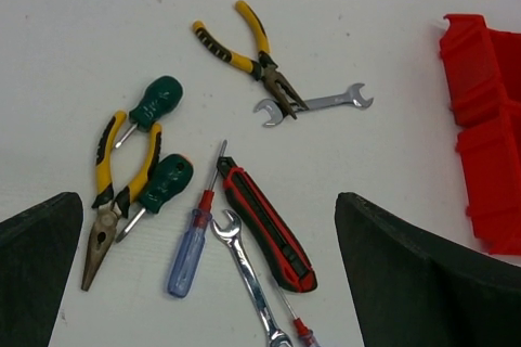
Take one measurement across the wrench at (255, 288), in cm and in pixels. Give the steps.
Real span ≈ 12.0 cm
Edges: (227, 226), (280, 344)
Span in pixels = √((280 − 227)² + (344 − 226)²) = 129 px
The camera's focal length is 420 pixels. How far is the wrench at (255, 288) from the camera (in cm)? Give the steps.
Distance = focal length × real span / span in pixels = 420 × 12.0 / 129 = 39.1 cm
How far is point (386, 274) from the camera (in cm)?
10.5
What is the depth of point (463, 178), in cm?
55.8
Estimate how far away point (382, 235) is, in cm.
10.7
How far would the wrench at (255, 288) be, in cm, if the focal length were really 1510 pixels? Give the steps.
Distance = focal length × real span / span in pixels = 1510 × 12.0 / 129 = 140.5 cm
